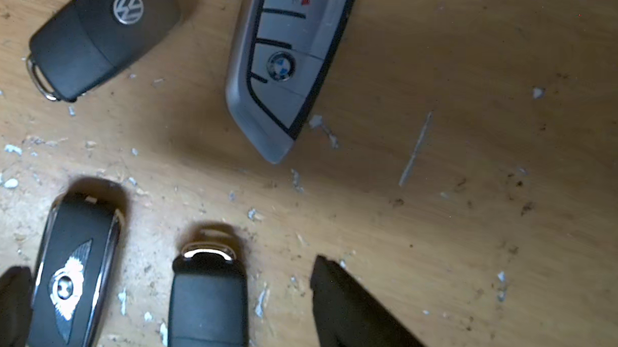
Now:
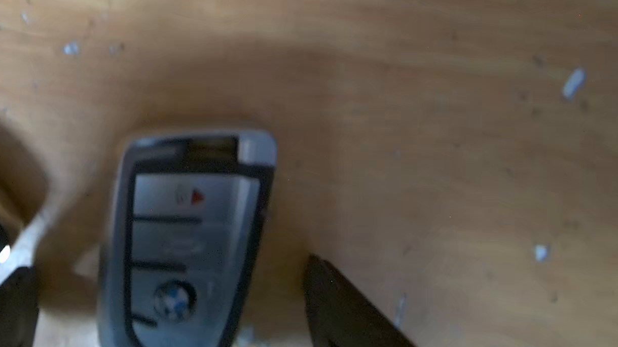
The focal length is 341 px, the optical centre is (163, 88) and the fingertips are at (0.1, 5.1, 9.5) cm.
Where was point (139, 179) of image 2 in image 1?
out of view
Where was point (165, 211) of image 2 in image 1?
[283, 7]
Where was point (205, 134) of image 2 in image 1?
out of view
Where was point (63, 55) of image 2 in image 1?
out of view
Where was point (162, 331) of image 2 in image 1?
[269, 87]
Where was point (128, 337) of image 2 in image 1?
[247, 87]
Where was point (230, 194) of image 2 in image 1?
[326, 1]
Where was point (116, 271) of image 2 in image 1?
[247, 42]
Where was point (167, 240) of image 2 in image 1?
[282, 26]
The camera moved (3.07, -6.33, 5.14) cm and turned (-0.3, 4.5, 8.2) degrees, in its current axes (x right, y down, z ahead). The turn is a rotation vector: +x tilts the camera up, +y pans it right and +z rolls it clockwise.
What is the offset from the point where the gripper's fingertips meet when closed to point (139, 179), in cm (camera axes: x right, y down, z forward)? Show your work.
In image 1: out of view, so can't triangulate
Depth by eye ≈ 8.3 cm
Right of the camera = (x − centre x) × depth / focal length = (139 − 163) × 8.3 / 341 = -0.6 cm
Down from the camera = (y − centre y) × depth / focal length = (179 − 88) × 8.3 / 341 = 2.2 cm
From the fingertips = (right, down, depth) − fingertips = (-0.6, 2.2, 8.3) − (0.1, 5.1, 9.5) = (-0.7, -2.9, -1.2) cm
Between the fingers? no
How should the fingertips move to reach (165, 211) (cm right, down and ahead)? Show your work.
In image 1: (283, 7)
Lens distortion: small
With the camera's turn undone = (283, 7) rotated by (0.3, -4.5, -8.2) degrees = (241, -7)
Shift in y = -7 − 211 = -218 px
Pixels from centre = -7 − 88 = -95 px
Depth = (focal length × move down − pixels from centre × move ahead) / shift = (341 × (-6.33) − (-95) × 5.14) / (-218) = (-2158.53 − (-488.3)) / (-218) = -1670.23 / (-218) = 7.7 cm
Right of the camera ≈ 0.1 cm
Down from the camera ≈ 2.6 cm
From the fingertips = (right, down, depth) − fingertips = (0.1, 2.6, 7.7) − (0.1, 5.1, 9.5) = (0.0, -2.5, -1.8) cm
Between the fingers? no
